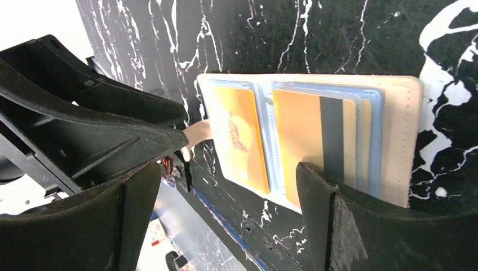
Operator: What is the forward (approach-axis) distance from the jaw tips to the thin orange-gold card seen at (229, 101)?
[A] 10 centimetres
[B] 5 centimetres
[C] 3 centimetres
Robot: [B]
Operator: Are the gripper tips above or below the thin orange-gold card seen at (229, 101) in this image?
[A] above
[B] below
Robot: [B]
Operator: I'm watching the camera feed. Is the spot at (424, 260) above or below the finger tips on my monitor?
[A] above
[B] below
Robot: [B]
